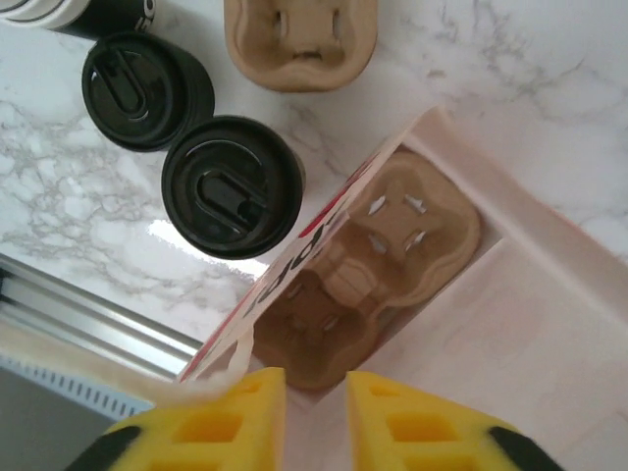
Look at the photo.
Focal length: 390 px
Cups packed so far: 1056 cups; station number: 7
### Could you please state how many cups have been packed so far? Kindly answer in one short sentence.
So far, 1056 cups have been packed.

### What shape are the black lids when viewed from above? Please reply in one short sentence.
The black lids are round.

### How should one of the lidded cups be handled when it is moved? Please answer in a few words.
Keep upright and grip gently.

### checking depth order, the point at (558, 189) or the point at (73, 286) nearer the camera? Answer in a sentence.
The point at (558, 189) is closest.

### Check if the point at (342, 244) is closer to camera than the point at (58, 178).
yep

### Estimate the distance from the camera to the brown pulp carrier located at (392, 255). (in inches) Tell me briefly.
Maybe 13.3 in.

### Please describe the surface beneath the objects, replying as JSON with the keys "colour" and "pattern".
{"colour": "white", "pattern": "grey marble veining"}

